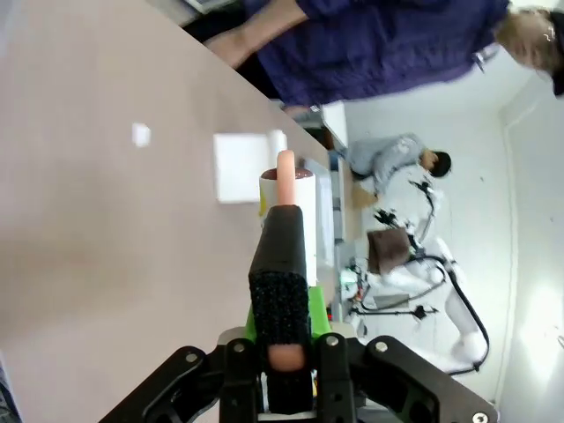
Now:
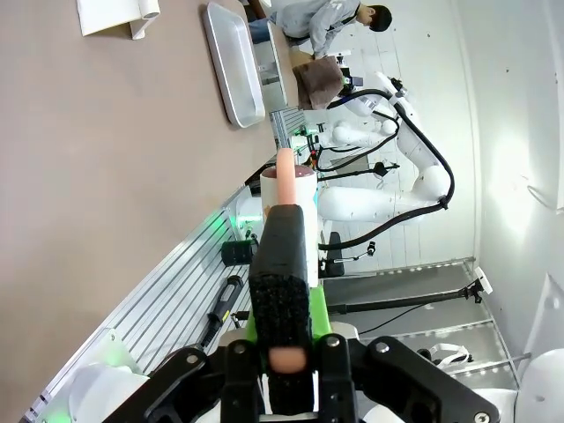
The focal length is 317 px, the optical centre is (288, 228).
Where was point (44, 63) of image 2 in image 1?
[188, 228]
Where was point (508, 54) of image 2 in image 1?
[555, 206]
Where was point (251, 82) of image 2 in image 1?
[325, 233]
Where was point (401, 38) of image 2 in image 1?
[456, 183]
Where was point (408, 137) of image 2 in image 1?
[455, 302]
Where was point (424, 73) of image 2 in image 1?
[473, 219]
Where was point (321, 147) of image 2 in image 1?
[368, 286]
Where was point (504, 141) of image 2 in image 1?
[540, 292]
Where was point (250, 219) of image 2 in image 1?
hidden
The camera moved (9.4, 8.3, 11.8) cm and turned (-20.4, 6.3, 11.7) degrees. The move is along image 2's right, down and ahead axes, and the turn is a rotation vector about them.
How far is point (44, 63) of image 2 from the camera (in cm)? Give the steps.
Match in image 1: (188, 228)
Lens distortion: too large to triangulate
Depth ≈ 25.2 cm
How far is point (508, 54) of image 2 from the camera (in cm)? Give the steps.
Match in image 1: (555, 206)
Lens distortion: too large to triangulate
Depth ≈ 202.5 cm
